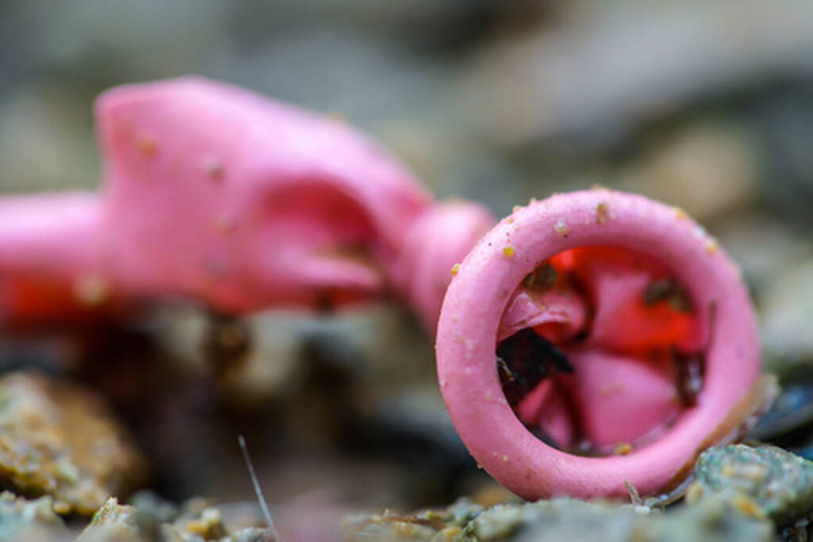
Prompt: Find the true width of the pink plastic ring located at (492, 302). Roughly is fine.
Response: My estimate is 15 mm.

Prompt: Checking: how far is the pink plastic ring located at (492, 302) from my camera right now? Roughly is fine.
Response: Its depth is about 49 mm.

